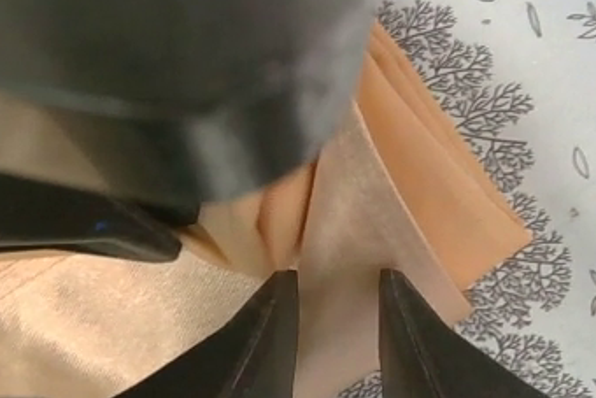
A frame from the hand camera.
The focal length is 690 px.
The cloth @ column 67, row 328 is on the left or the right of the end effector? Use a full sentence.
Horizontally, the cloth @ column 67, row 328 is offset from the gripper to the left.

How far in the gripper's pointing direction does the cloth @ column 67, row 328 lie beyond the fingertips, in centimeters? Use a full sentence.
Counting only the direction the gripper points, the cloth @ column 67, row 328 is ahead of the jaw tips by 1.1cm.

